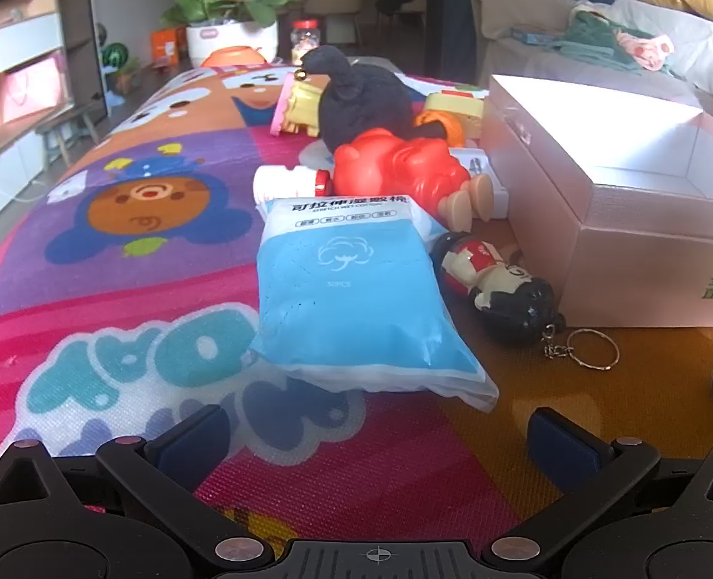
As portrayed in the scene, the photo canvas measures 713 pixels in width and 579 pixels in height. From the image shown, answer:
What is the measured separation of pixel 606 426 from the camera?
149 millimetres

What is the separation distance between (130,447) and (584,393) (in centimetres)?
15.4

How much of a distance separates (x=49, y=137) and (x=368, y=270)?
2340mm

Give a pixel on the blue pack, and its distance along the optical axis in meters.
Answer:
(356, 294), 0.146 meters

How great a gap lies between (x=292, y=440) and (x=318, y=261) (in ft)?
0.199

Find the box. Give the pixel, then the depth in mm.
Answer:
(675, 256), 163 mm

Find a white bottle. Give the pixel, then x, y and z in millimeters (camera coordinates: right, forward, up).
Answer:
(287, 180), at (-40, 262, 62)

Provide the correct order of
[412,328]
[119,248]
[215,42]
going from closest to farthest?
[412,328] < [119,248] < [215,42]

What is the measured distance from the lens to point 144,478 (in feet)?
0.258

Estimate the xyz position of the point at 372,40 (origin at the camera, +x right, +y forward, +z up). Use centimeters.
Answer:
(13.4, 401.6, 236.3)

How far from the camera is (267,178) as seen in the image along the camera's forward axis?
0.863 feet

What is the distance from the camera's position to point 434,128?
28.0 cm

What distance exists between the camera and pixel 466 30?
6.261 feet

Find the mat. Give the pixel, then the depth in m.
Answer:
(137, 287), 0.216 m

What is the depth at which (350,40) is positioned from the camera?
4.007m

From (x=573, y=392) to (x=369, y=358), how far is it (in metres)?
0.084

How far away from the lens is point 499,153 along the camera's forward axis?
267mm

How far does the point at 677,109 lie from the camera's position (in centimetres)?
29.2

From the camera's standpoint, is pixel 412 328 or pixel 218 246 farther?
pixel 218 246

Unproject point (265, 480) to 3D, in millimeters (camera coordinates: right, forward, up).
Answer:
(-29, 139, -60)

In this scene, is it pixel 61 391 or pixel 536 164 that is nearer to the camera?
pixel 61 391
